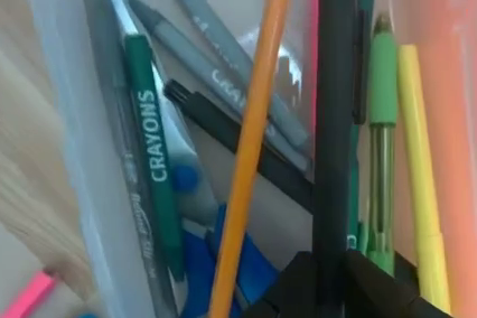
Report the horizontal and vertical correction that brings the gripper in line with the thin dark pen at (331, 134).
0.1 cm to the right / 3.8 cm up

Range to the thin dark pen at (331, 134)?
10.0 cm

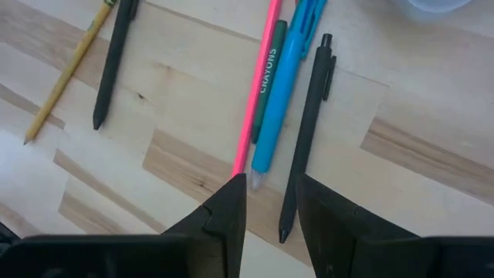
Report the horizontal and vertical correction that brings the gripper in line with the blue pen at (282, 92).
1.2 cm to the right / 2.7 cm up

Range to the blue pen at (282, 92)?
16.9 cm

